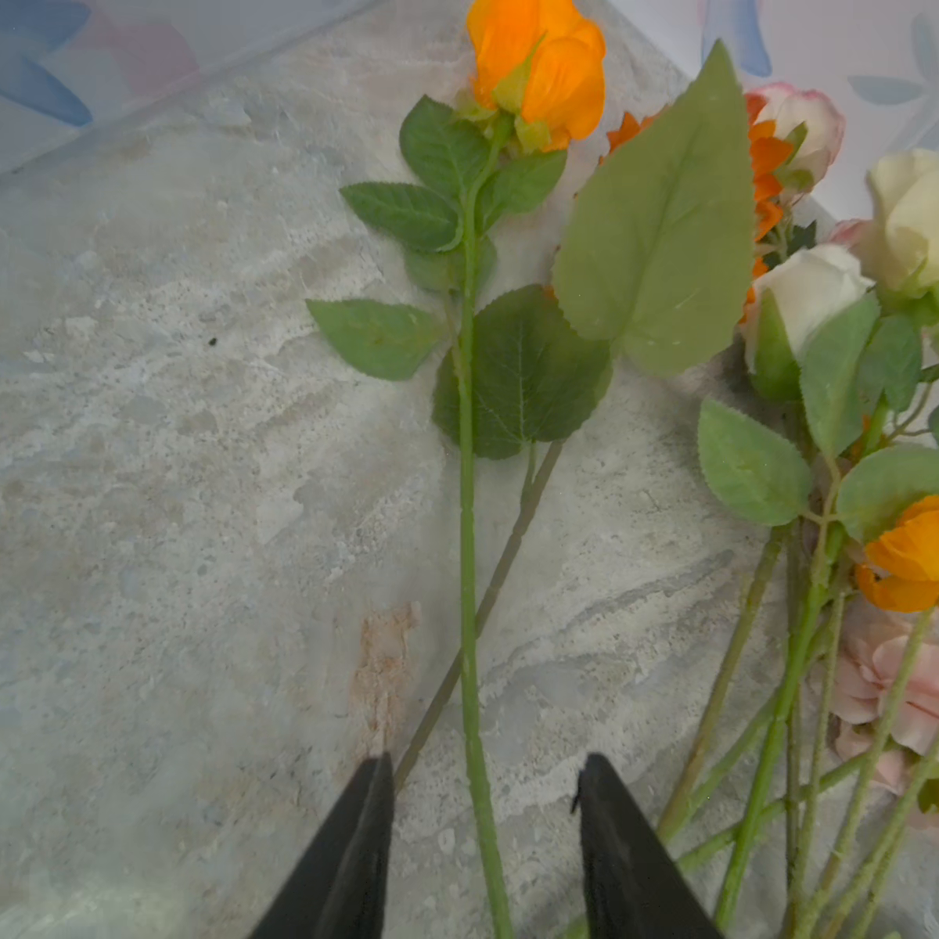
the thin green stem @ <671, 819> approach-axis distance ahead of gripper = 5.2 cm
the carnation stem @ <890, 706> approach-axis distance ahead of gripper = 7.2 cm
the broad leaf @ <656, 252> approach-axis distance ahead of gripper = 14.4 cm
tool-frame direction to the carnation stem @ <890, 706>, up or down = down
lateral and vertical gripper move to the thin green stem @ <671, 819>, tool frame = right: 6.6 cm, then down: 9.2 cm
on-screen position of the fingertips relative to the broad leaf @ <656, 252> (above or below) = below
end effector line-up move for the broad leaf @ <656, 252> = right: 6.5 cm, then up: 7.2 cm
